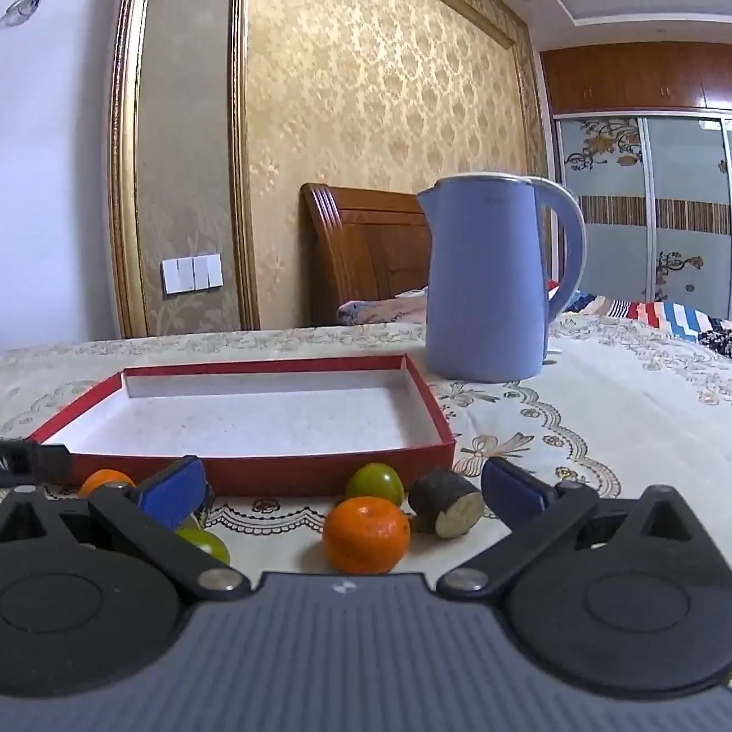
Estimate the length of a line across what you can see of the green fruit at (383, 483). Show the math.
True size ≈ 3.1 cm
Endpoints: (351, 478), (403, 487)
Apparent size = √((403 - 351)² + (487 - 478)²) = 53 px
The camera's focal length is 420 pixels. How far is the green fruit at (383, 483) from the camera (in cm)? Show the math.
Depth = focal length × true size / apparent size = 420 × 3.1 / 53 = 24.6 cm
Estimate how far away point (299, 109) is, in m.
1.273
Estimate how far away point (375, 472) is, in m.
0.235
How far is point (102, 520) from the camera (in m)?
0.071
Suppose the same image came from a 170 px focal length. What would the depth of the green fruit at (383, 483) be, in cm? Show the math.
Depth = focal length × true size / apparent size = 170 × 3.1 / 53 = 9.9 cm
